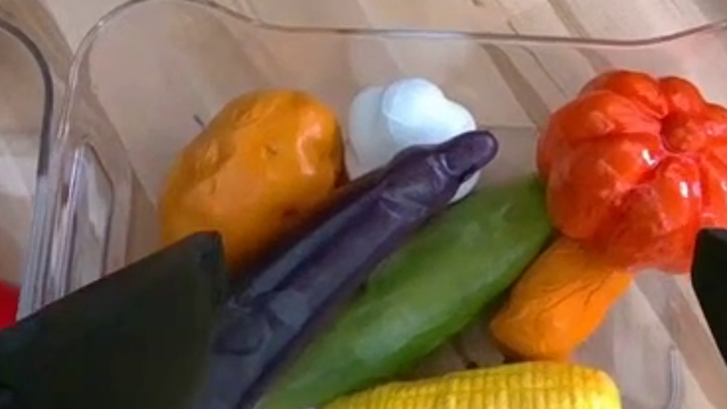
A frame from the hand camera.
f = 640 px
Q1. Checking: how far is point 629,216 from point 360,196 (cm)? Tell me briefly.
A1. 9.5 cm or so.

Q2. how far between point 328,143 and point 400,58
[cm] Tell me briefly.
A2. About 8.3 cm.

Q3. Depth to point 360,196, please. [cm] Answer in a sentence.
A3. It's 22.5 cm away.

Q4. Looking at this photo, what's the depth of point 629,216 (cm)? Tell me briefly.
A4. Depth: 22.2 cm.

